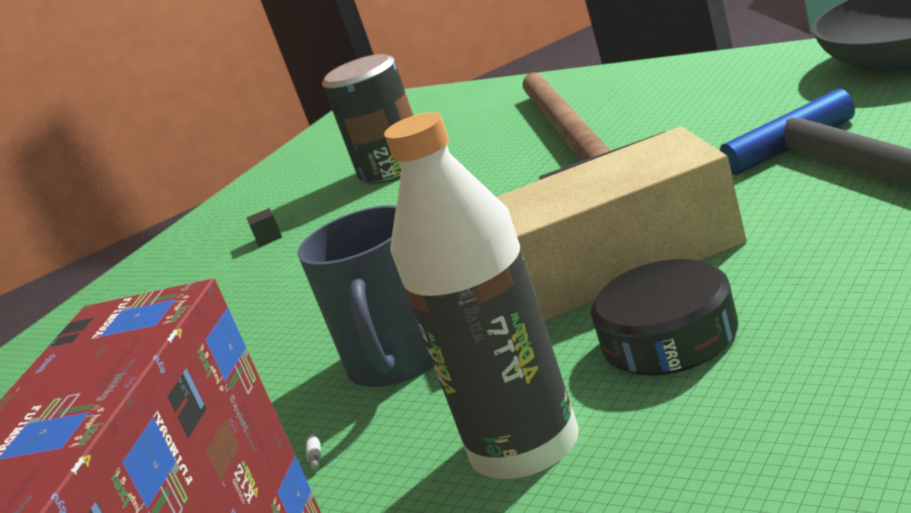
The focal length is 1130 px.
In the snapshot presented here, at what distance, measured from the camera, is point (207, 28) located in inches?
141.94

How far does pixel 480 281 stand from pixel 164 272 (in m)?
0.589

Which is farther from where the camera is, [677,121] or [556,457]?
[677,121]

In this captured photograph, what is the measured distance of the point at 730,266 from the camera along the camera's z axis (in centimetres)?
75.4

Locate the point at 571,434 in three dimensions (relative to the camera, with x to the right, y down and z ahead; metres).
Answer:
(0.065, 0.099, 0.629)

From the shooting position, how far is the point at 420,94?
4.432 ft

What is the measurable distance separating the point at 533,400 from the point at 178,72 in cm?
320.8

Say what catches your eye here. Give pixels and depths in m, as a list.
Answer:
- hammer (820, 141): 0.834 m

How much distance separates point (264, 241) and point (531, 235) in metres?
0.395

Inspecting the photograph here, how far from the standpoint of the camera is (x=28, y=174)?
137.37 inches

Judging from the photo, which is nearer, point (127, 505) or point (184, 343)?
point (127, 505)

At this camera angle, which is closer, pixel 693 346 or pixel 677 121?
pixel 693 346

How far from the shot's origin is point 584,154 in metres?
0.958

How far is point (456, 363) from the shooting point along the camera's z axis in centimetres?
59.3

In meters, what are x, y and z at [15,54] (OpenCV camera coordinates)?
(-1.321, -0.605, 3.385)

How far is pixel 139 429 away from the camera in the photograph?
1.298 feet

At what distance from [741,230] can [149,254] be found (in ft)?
2.056

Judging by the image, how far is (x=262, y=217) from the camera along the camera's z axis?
1.058 metres
